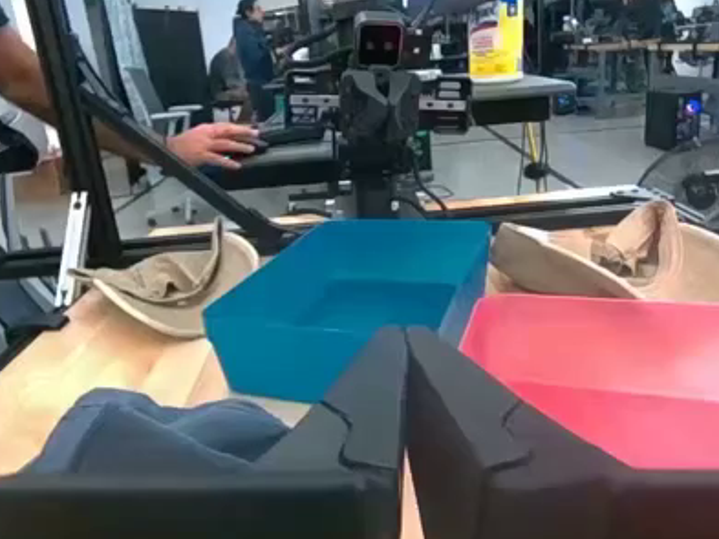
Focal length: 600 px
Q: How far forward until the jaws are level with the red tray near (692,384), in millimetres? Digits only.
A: 240
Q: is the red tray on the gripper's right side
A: Yes.
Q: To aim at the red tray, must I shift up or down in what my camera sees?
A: down
